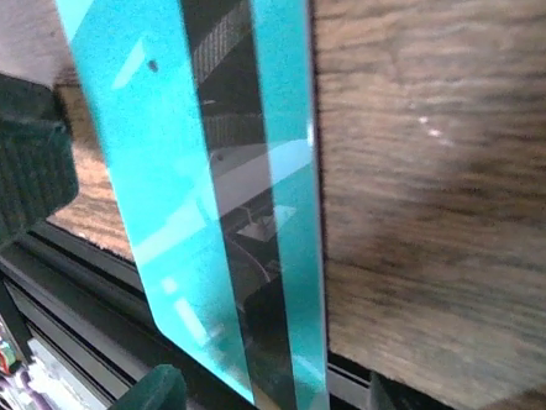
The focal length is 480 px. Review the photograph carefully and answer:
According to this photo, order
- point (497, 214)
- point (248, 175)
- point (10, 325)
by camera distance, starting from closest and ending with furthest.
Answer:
point (497, 214)
point (248, 175)
point (10, 325)

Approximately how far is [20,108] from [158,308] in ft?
0.168

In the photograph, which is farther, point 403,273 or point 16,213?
point 16,213

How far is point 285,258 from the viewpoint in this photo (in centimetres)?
6.7

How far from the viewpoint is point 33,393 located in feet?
1.171

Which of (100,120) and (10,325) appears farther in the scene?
(10,325)

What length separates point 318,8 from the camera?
4.6 cm

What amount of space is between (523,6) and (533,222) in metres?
0.017

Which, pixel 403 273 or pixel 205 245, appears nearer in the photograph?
pixel 403 273

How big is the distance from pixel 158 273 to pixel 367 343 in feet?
0.171

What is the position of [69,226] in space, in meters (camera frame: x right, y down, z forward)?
(-0.056, 0.006, 0.133)

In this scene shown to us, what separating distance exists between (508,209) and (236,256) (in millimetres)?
44

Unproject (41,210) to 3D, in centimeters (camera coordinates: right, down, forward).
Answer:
(-4.4, 0.1, 9.0)

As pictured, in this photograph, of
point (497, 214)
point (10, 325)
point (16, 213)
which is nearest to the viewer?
point (497, 214)

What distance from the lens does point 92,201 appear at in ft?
0.369

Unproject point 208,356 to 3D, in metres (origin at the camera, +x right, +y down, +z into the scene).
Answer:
(-0.014, 0.032, 0.102)

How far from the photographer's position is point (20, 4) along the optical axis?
92 millimetres

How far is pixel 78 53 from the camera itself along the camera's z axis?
83 millimetres

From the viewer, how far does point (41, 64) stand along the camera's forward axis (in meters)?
0.098

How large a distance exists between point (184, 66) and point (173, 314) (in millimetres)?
60

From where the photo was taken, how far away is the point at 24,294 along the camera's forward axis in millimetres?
236

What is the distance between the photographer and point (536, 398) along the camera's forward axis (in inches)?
1.91
